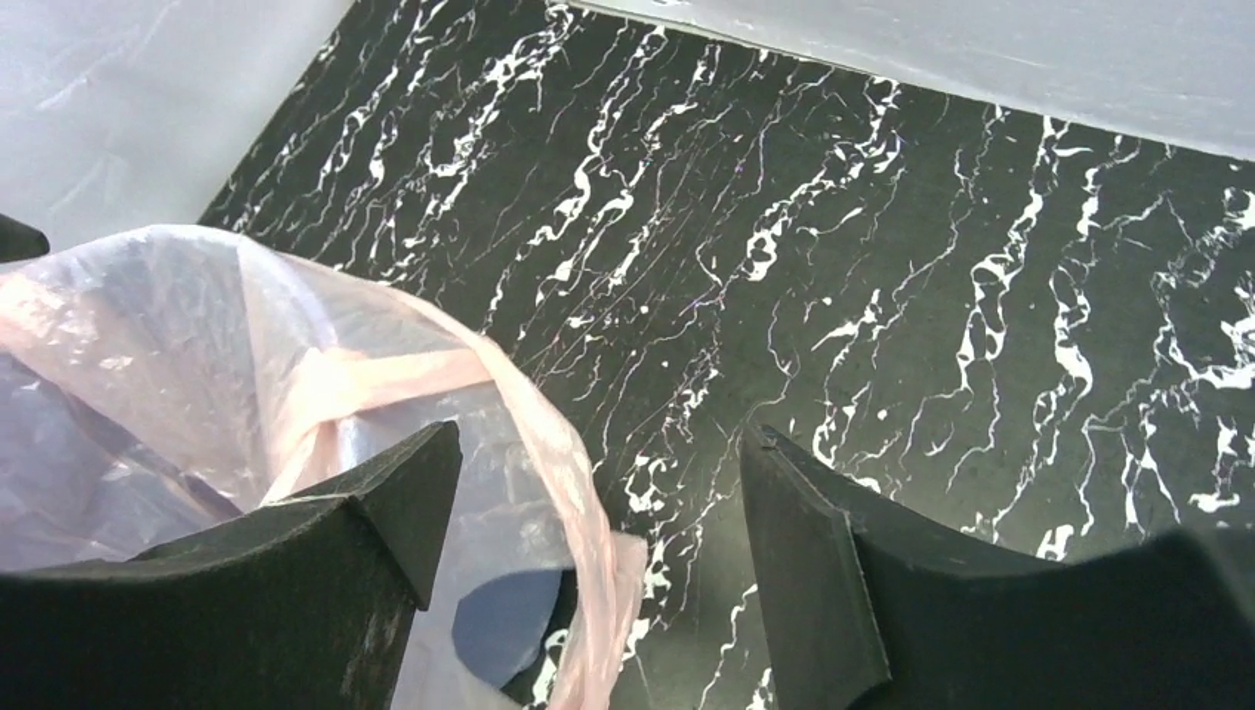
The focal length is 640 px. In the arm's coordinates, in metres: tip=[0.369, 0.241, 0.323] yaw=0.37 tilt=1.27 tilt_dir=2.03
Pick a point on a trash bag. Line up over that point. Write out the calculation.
Trash bag: at (219, 369)
Where the gripper would land: (746, 555)
Offset right in the image ~ -0.199 m
Offset up in the image ~ 0.067 m
Image right, in the arm's axes = (cos(yaw), sin(yaw)) = (cos(0.37), sin(0.37)) = (0.932, 0.362)
Image up, in the arm's axes = (-sin(yaw), cos(yaw)) = (-0.362, 0.932)
Move = offset right * image right + offset up * image up = -0.199 * (0.932, 0.362) + 0.067 * (-0.362, 0.932) = (-0.210, -0.010) m
Goal = tip + move = (0.369, 0.241) + (-0.210, -0.010) = (0.159, 0.231) m
Distance to move = sqrt((-0.210)**2 + (-0.010)**2) = 0.210 m
Lined up before the move (within 0.02 m)? 0.210 >= 0.02, so no
